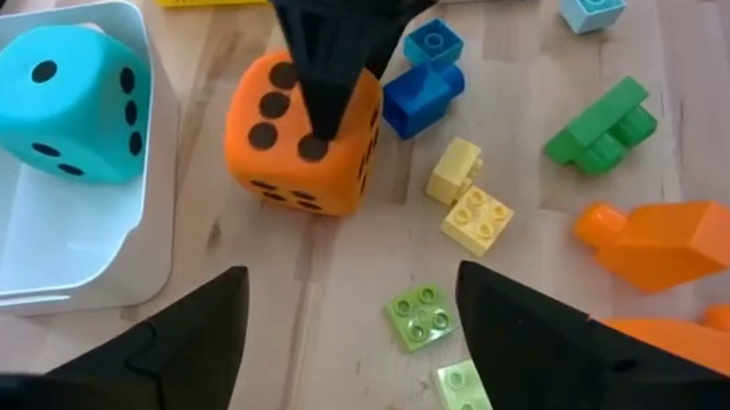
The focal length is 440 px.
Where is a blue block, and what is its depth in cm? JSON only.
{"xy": [592, 0], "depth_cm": 32.8}
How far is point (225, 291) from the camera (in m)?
0.088
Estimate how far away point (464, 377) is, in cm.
23.4
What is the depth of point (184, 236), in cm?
30.5
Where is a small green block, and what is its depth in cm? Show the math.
Position in the image: (419, 315)
Edges: (409, 291), (432, 341)
Size in the image = sqrt((432 - 409)^2 + (341 - 291)^2) = 55 px
Physical size: about 3.0 cm
Distance = focal length * physical size / size in the image = 440 * 3.0 / 55 = 24.0 cm
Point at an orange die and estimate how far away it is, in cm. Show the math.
Position in the image: (303, 170)
Edges: (227, 114), (372, 150)
Size in the image = sqrt((372 - 227)^2 + (150 - 114)^2) = 149 px
Physical size: about 8.7 cm
Distance = focal length * physical size / size in the image = 440 * 8.7 / 149 = 25.7 cm
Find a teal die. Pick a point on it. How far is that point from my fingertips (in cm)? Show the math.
Where the fingertips would meet: at (354, 282), depth: about 11.0 cm
Teal die: at (64, 87), depth: about 25.7 cm
Ahead = object depth - fingertip depth = 25.7 - 11.0 = 14.7 cm
Right of the fingertips: about -15.9 cm
Down from the fingertips: about -9.0 cm
Distance = sqrt(ahead^2 + right^2 + down^2) = sqrt(14.7^2 + (-15.9)^2 + (-9.0)^2) = 23.4 cm
